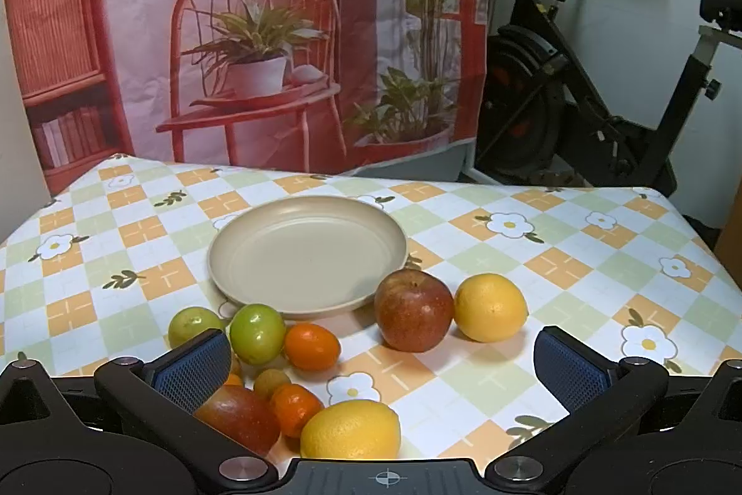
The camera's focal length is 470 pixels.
### Would you say the red apple located at 412,299 is wider than 3cm?
yes

### whats closer to the camera the red apple located at 412,299 or the beige plate
red apple

